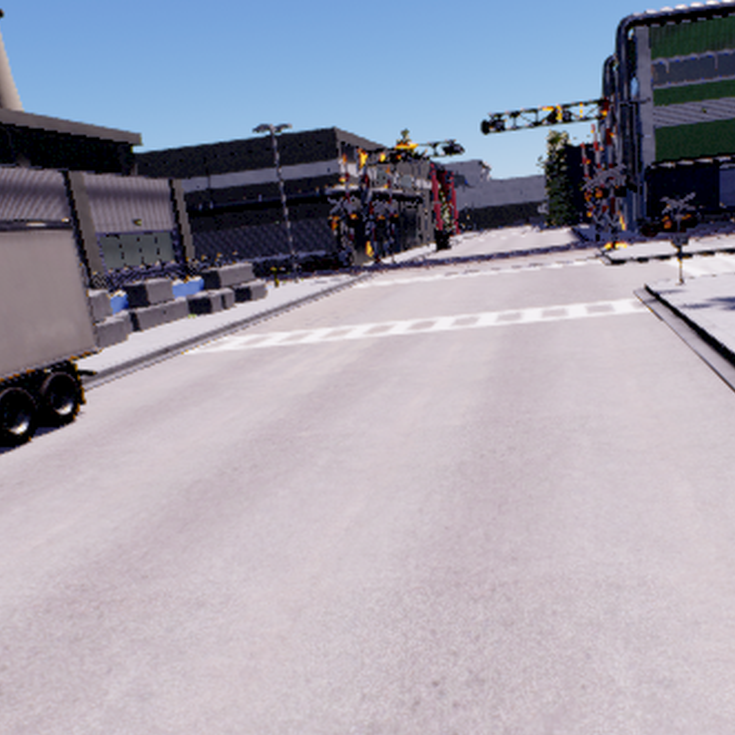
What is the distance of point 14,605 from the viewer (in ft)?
24.5

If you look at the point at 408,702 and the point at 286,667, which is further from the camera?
the point at 286,667

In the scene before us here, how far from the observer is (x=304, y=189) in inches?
2302

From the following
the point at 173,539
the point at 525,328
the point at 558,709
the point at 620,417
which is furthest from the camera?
the point at 525,328

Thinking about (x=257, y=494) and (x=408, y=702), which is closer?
(x=408, y=702)

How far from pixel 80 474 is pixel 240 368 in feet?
25.8

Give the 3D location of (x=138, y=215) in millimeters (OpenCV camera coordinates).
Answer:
(-10263, -7002, 34867)

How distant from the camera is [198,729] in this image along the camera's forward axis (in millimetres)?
5012

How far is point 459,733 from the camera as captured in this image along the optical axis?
443 centimetres

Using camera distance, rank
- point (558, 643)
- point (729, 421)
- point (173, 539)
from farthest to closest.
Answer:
point (729, 421) → point (173, 539) → point (558, 643)

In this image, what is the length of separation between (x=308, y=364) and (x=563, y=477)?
35.9ft

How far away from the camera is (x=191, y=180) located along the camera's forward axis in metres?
60.7

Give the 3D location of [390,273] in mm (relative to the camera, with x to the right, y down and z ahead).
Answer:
(1882, -6352, 48296)

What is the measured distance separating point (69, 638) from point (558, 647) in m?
4.25

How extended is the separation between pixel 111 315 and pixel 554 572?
959 inches

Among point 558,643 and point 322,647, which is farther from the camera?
point 322,647

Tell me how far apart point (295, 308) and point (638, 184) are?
31244 mm

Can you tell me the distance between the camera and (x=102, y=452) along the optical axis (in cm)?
1275

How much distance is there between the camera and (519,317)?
21542 millimetres

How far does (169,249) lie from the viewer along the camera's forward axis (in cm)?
3743

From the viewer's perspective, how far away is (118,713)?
537cm

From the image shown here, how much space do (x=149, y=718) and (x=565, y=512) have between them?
429 cm

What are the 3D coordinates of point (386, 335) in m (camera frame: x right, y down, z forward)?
(0.71, -0.96, 21.58)
